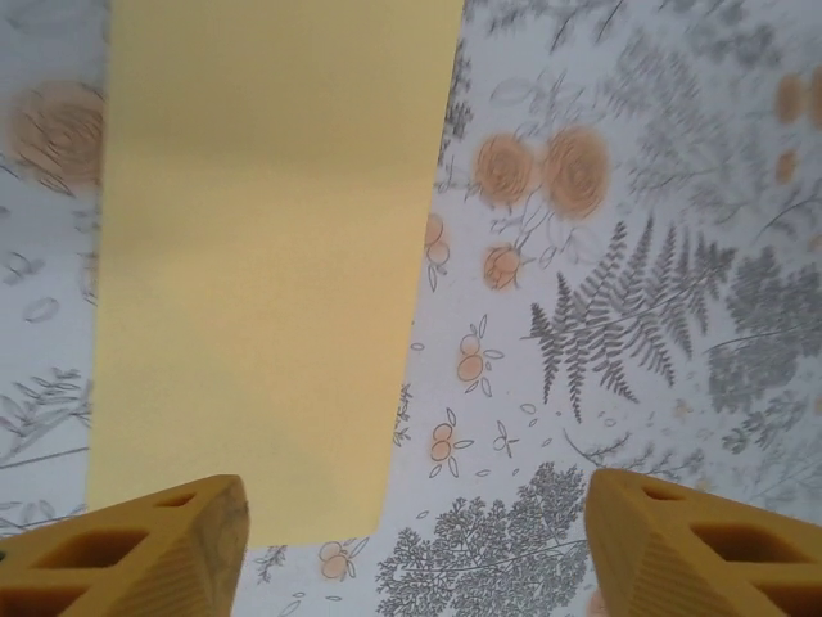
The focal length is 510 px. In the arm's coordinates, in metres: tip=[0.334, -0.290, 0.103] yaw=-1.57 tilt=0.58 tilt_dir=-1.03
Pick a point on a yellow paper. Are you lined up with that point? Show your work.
Yellow paper: at (275, 125)
Where the gripper would land: (282, 374)
Error right in the picture: about 0.002 m
Error up in the picture: about 0.083 m
Picture right, in the arm's axes = (cos(yaw), sin(yaw)) = (cos(-1.57), sin(-1.57)) = (0.001, -1.000)
Picture up, in the arm's axes = (-sin(yaw), cos(yaw)) = (1.000, 0.001)
Move = error right * picture right + error up * picture up = 0.002 * (0.001, -1.000) + 0.083 * (1.000, 0.001) = (0.083, -0.002) m
Target = tip + move = (0.334, -0.290) + (0.083, -0.002) = (0.417, -0.292) m
Length of the move = sqrt(0.083^2 + (-0.002)^2) = 0.083 m
Lined up (within 0.02 m)? 0.083 >= 0.02, so no
